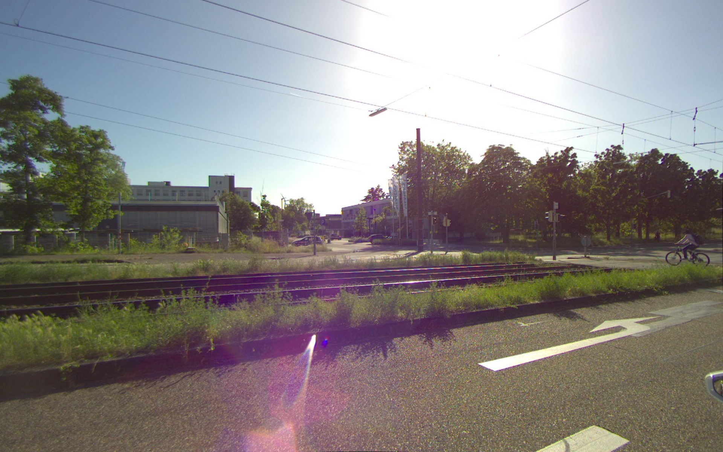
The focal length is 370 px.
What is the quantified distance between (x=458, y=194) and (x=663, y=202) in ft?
111

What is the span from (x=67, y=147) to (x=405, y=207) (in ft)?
154

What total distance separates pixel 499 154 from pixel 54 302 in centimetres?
4825

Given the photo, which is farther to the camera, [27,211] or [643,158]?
[643,158]

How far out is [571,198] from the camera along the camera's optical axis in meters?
45.2

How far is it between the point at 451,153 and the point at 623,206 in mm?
25756

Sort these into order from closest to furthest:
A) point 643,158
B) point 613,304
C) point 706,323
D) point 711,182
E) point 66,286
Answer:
point 706,323, point 613,304, point 66,286, point 643,158, point 711,182

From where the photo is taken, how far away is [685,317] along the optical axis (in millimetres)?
6516

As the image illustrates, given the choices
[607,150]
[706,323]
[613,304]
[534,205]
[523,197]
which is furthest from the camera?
[607,150]

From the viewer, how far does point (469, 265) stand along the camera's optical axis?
16.0 metres

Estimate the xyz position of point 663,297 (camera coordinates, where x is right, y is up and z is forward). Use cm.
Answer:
(680, -151, 842)

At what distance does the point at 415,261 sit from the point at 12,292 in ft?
41.0

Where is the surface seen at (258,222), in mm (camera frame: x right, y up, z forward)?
(-9160, 543, 32042)

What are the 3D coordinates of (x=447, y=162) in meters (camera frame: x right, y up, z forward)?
(13.86, 10.74, 62.11)

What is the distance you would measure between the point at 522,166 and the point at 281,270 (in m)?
42.0

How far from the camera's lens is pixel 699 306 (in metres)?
7.38

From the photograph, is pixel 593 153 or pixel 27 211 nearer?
pixel 27 211

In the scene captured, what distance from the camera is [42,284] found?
8.77 meters

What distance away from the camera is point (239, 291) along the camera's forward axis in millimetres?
8124

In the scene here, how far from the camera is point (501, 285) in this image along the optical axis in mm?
7899

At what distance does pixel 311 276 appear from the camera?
1212cm

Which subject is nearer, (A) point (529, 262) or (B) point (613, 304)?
(B) point (613, 304)

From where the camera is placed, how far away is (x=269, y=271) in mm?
12228
